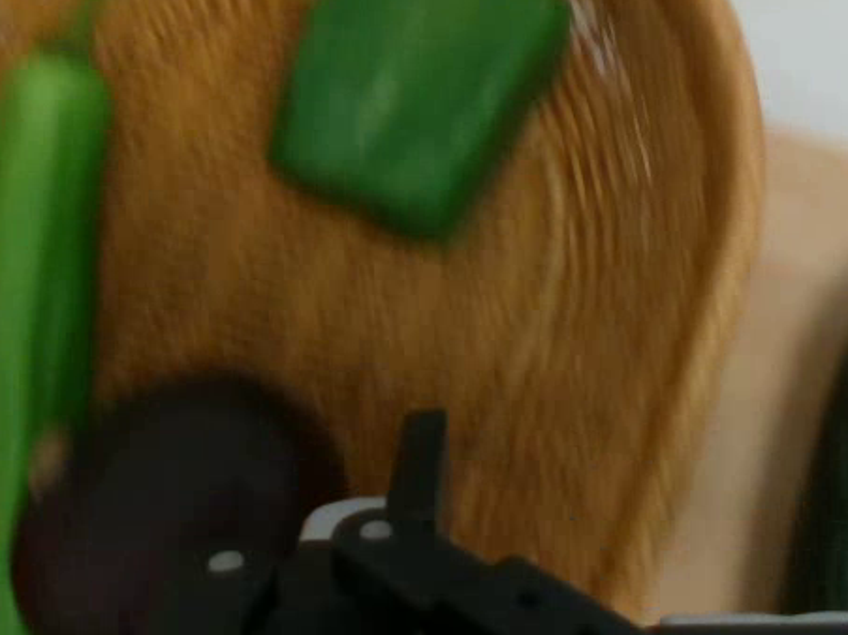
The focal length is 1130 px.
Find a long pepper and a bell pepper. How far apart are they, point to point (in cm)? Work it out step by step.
Long pepper: pixel (19, 350), depth ≈ 30.7 cm
Bell pepper: pixel (416, 77), depth ≈ 28.8 cm
Difference in the image plane ≈ 12.8 cm
Depth difference = 30.7 - 28.8 = 1.9 cm
Total distance = sqrt(difference in the image plane^2 + depth difference^2) = sqrt(12.8^2 + 1.9^2) = 12.9 cm
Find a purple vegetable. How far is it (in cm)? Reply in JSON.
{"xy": [151, 517], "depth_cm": 25.2}
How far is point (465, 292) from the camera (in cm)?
32.9
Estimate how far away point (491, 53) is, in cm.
29.0
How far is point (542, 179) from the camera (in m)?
0.33
